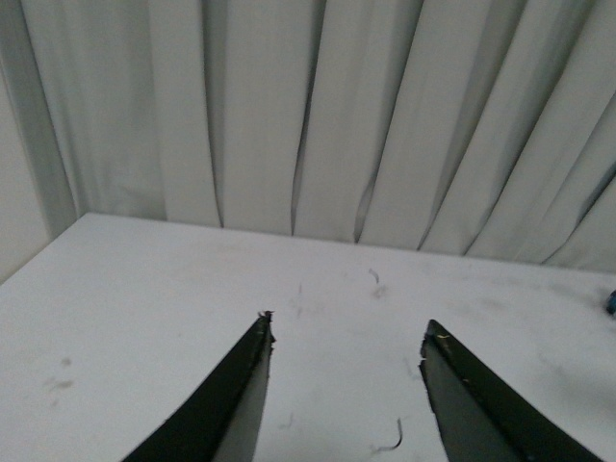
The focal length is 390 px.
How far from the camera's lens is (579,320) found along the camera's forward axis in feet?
1.845

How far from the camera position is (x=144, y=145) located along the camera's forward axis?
22.90 inches

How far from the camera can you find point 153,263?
22.57 inches

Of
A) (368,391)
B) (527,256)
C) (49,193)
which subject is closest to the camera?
(368,391)

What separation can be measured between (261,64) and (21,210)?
39.0cm

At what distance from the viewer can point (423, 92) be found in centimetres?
49.4

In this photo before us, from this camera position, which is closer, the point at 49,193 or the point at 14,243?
the point at 14,243

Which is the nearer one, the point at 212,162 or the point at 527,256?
the point at 212,162

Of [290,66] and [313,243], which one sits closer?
[290,66]

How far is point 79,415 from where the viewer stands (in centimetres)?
36.8

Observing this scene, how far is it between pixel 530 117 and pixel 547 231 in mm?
207

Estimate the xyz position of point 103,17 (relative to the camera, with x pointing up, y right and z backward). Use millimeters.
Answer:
(273, -256, -475)

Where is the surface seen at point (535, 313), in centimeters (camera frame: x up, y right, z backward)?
(-11.4, 33.8, -56.7)

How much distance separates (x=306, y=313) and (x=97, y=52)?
1.449 feet

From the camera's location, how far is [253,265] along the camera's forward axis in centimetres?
59.5

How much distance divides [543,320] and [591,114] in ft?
0.948

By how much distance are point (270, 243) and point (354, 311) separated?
198 millimetres

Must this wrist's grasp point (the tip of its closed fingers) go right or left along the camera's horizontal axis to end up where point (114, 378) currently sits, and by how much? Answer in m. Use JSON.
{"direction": "left", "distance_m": 0.216}

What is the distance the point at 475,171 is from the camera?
0.568 m

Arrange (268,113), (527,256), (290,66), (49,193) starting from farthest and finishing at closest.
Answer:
(527,256) → (49,193) → (268,113) → (290,66)

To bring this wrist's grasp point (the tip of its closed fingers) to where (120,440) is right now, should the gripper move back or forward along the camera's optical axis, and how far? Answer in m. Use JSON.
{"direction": "forward", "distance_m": 0.250}

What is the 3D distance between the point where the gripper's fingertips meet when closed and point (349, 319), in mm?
428

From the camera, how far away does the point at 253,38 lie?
46.9 cm

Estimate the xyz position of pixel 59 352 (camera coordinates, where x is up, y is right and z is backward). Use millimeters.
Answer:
(-130, -280, -426)

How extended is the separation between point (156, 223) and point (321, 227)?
287 mm

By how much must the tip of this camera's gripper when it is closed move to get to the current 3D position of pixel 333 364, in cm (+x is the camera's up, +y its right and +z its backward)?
(-12.9, 2.0, -34.9)

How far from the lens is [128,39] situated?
0.490 metres
